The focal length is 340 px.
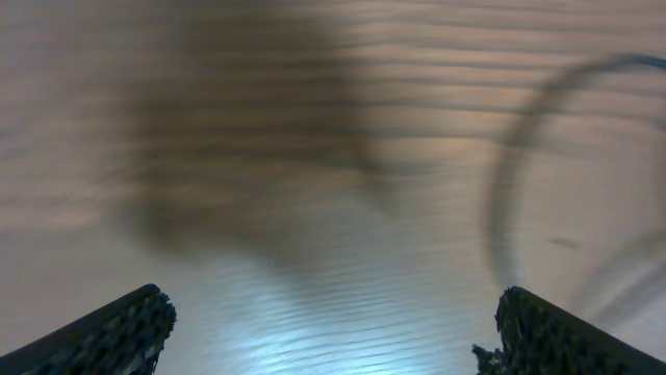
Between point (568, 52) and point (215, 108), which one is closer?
point (215, 108)

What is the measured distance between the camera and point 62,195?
15.3 centimetres

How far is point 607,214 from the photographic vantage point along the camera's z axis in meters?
0.20

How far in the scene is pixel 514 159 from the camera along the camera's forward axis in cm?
18.8

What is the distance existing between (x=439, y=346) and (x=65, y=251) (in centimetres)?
19.0

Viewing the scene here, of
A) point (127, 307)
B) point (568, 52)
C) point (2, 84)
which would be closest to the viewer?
point (127, 307)

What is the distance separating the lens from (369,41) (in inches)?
6.92

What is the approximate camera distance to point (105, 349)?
0.237ft

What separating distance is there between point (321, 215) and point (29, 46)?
154mm

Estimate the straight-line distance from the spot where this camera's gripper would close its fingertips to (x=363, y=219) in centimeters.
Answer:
8.3

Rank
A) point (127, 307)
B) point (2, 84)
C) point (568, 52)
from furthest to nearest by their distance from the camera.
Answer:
point (568, 52)
point (2, 84)
point (127, 307)

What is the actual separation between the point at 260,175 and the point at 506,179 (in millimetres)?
133

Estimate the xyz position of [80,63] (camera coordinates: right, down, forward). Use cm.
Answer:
(-11.8, -5.8, 15.5)

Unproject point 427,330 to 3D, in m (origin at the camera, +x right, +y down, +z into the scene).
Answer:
(0.049, 0.076, 0.180)

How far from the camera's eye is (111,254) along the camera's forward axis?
0.16m

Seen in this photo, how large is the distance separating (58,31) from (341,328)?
19.5 cm

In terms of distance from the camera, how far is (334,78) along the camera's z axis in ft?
0.57

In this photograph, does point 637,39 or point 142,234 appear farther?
point 637,39

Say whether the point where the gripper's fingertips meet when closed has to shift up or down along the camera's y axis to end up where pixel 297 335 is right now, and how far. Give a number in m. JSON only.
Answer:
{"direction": "down", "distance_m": 0.040}

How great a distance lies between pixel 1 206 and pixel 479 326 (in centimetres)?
24.0

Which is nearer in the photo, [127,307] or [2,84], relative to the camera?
[127,307]

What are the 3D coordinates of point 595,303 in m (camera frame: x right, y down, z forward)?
(0.152, 0.068, 0.195)

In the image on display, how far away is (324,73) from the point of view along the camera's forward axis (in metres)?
0.17

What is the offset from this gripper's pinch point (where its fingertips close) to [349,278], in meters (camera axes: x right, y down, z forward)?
(0.008, 0.013, 0.078)

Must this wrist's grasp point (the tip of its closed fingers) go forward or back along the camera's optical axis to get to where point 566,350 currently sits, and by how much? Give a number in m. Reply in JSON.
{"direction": "back", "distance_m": 0.025}

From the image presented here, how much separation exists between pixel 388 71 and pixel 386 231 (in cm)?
8.4

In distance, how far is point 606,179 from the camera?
0.646 feet
